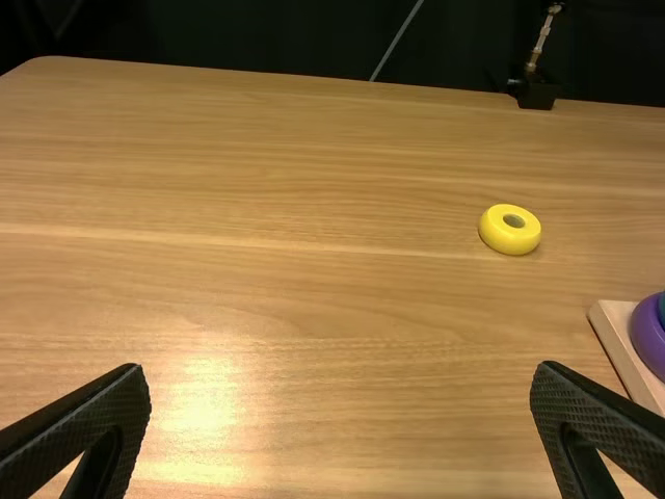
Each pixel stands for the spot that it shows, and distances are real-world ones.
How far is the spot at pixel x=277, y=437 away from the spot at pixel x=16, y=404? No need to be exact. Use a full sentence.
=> The distance from the spot at pixel x=277, y=437 to the spot at pixel x=16, y=404 is 14 cm.
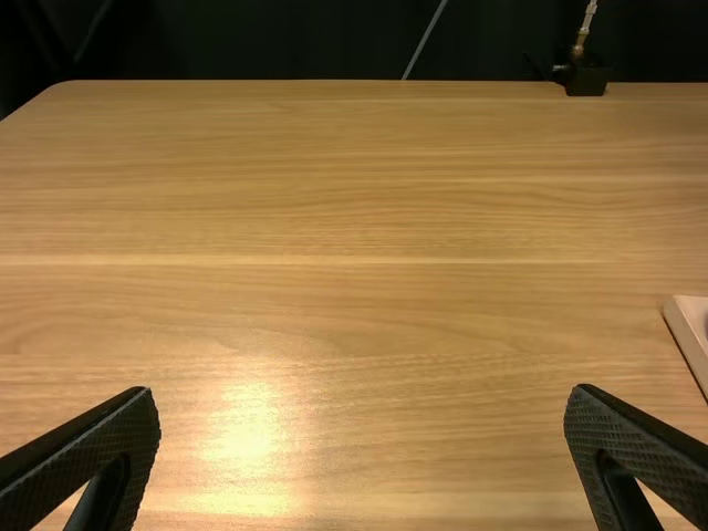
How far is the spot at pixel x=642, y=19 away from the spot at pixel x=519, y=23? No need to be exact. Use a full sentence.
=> The distance from the spot at pixel x=642, y=19 to the spot at pixel x=519, y=23 is 16 cm.
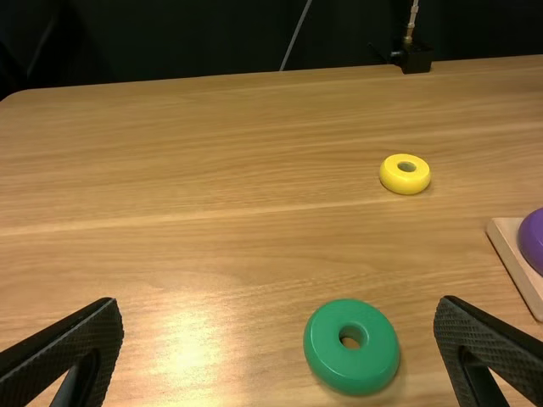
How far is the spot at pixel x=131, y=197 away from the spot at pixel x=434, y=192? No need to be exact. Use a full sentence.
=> The distance from the spot at pixel x=131, y=197 to the spot at pixel x=434, y=192 is 30 cm.
